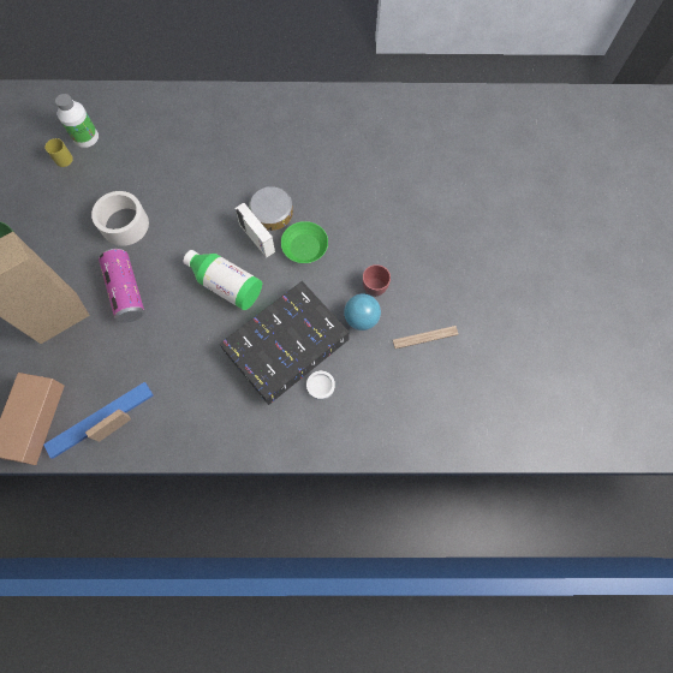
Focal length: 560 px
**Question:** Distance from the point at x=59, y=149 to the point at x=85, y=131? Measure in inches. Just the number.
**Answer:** 2.8

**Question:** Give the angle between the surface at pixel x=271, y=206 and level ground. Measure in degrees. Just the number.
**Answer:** 0

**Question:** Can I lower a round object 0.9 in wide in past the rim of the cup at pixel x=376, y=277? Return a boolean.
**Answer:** true

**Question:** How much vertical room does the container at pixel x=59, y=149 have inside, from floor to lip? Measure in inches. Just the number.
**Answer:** 1.6

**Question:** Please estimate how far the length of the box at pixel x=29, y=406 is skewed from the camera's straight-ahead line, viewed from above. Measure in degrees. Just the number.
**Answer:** 9

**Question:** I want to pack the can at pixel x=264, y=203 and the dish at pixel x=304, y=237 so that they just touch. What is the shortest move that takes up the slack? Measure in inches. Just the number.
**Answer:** 0.6

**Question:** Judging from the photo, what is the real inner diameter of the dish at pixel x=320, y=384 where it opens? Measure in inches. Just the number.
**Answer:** 1.6

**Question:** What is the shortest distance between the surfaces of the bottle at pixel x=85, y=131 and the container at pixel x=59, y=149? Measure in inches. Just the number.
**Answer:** 0.9

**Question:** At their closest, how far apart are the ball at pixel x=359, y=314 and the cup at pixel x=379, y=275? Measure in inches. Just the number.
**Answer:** 0.4

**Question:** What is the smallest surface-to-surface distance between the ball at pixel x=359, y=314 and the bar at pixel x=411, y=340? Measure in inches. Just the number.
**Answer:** 1.7

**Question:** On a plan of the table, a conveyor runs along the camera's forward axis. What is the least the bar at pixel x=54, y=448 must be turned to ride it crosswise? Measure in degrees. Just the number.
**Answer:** 35

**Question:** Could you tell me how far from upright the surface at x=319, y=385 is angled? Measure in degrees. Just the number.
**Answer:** 88

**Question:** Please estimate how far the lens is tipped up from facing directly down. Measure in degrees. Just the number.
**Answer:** 20

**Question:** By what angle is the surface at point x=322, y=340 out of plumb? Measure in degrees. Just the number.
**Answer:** 90

